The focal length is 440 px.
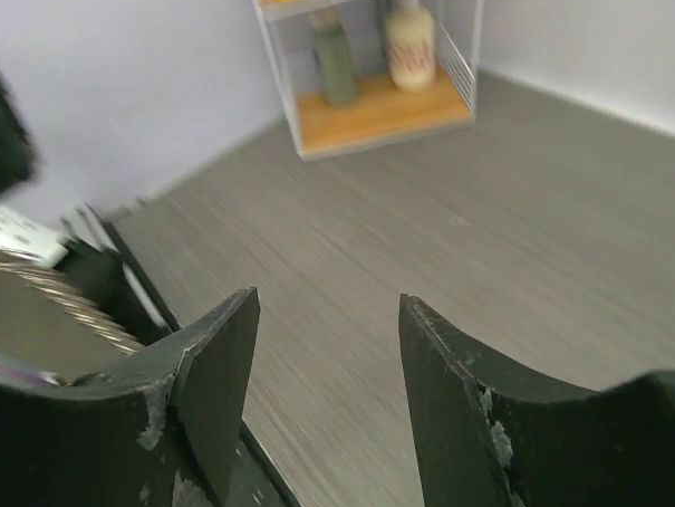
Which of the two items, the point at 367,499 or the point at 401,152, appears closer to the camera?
the point at 367,499

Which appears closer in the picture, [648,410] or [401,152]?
[648,410]

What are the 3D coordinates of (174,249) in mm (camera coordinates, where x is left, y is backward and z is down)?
(244, -650, -6)

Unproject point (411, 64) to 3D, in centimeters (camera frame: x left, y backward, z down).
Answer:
(-12.9, -76.0, -33.1)

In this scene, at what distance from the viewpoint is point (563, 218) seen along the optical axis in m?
0.560

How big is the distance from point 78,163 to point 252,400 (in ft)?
1.713

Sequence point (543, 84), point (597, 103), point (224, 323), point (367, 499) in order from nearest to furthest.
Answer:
point (224, 323), point (367, 499), point (597, 103), point (543, 84)

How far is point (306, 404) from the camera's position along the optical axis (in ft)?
1.524

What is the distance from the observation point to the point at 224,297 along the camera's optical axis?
1.887ft

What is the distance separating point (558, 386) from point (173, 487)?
0.223 feet

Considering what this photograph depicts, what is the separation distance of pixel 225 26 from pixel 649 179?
69.8 cm

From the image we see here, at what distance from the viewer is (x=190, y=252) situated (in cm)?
64.1

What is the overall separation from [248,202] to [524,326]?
0.434 metres

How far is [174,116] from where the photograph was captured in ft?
2.568

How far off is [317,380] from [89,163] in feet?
1.825

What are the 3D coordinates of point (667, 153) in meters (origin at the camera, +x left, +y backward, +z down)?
(-0.454, -0.597, -0.137)

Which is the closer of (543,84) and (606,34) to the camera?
(606,34)

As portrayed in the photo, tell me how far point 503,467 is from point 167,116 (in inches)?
32.70

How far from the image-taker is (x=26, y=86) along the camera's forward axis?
61.8 centimetres

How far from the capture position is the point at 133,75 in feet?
2.299

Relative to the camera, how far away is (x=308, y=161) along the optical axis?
72.6 cm

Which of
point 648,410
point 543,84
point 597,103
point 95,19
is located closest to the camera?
point 648,410

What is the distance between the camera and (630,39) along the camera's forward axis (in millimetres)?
611
